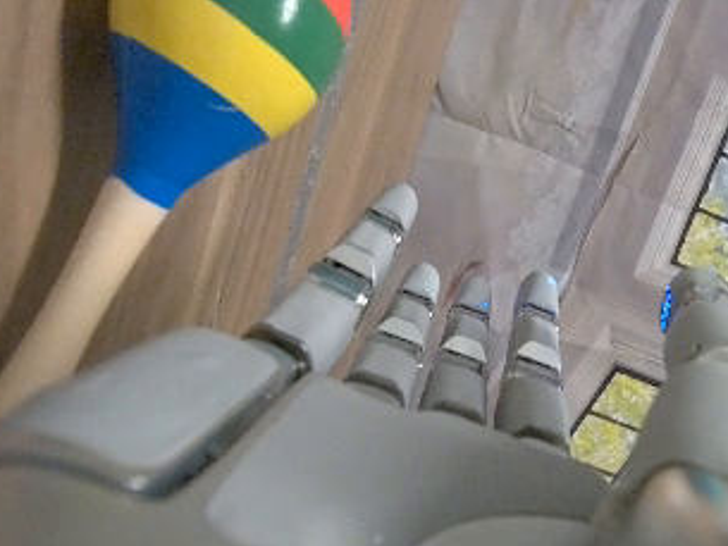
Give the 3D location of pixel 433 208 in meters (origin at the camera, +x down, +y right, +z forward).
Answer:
(-0.063, 0.076, 0.562)

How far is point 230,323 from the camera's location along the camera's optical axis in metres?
0.29

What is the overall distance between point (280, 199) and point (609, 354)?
390 millimetres

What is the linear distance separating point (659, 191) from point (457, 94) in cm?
23.0

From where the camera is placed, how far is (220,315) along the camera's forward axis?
281 millimetres

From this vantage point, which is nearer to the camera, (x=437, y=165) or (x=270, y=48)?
(x=270, y=48)

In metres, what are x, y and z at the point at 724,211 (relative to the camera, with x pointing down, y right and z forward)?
(-0.060, 0.364, 0.473)

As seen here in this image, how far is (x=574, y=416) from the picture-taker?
535 mm

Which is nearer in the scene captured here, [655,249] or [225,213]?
[225,213]

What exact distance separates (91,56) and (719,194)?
527 millimetres

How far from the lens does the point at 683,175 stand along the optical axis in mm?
482

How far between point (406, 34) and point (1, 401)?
345 millimetres

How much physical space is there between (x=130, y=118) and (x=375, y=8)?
226 mm

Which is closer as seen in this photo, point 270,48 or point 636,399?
point 270,48

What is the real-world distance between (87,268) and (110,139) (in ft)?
0.14

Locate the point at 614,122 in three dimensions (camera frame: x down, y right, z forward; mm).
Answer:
(-142, 253, 501)

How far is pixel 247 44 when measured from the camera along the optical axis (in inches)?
5.63

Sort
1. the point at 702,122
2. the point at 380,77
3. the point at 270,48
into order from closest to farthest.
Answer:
the point at 270,48 < the point at 380,77 < the point at 702,122

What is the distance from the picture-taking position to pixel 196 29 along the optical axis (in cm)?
14.1

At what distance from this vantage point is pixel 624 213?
19.81 inches

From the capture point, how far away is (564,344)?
1.738 feet

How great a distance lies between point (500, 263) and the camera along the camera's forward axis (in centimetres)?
54.3

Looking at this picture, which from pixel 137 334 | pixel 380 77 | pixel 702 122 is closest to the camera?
pixel 137 334
